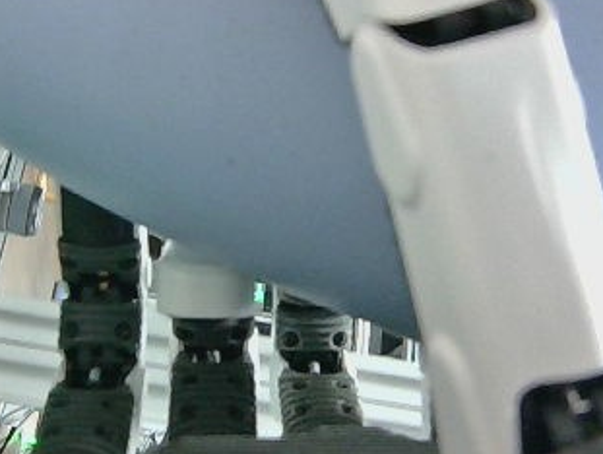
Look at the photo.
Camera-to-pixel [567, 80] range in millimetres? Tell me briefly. Maybe 74 millimeters.
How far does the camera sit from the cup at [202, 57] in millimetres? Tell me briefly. Somewhere near 103 millimeters.
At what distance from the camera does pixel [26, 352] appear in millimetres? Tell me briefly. Around 547 millimeters.
